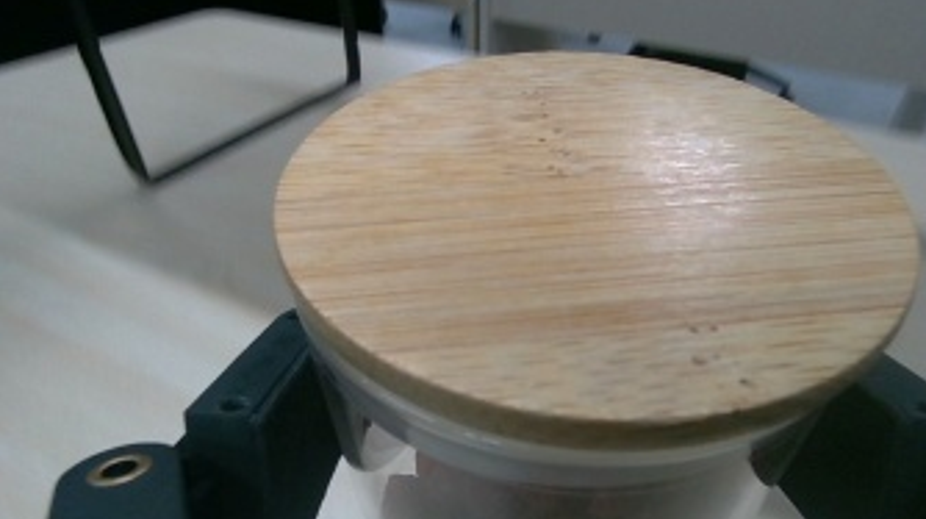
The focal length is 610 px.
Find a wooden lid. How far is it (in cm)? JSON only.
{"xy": [600, 245], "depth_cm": 6.5}
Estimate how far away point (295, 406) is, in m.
0.076
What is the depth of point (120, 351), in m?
0.289
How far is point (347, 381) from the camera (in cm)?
6.1
